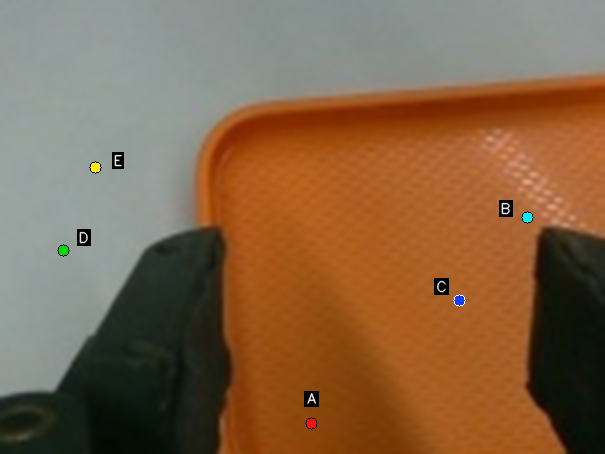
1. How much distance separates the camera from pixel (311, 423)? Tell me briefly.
About 14.3 cm.
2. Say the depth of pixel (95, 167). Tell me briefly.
Its depth is about 15.7 cm.
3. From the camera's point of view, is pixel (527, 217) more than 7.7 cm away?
yes
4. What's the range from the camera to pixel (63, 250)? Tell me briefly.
Pixel (63, 250) sits about 15.2 cm away.
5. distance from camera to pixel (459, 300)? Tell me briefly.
Looks like 15.0 cm.
